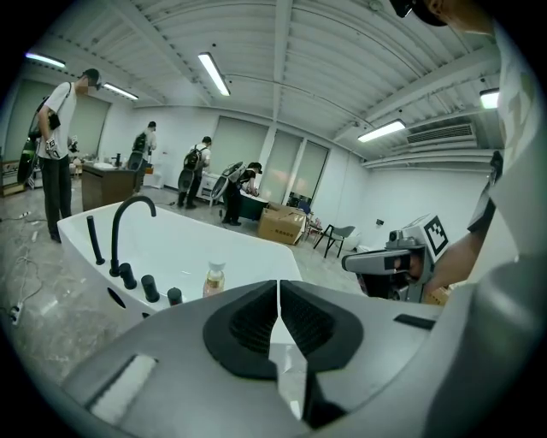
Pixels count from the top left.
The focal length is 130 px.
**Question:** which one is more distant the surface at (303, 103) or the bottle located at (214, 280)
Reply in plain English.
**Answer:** Farther: the surface at (303, 103)

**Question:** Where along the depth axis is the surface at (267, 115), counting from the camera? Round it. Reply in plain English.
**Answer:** Maybe 306 centimeters.

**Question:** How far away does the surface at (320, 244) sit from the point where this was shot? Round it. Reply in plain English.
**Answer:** Approximately 308 centimeters.

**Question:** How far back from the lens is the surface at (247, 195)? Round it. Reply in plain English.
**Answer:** 314 centimeters.

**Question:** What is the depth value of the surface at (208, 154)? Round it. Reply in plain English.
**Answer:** Around 245 centimeters.

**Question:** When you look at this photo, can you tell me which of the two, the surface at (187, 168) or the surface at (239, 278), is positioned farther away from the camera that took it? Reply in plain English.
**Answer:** The surface at (187, 168) is the farther one.

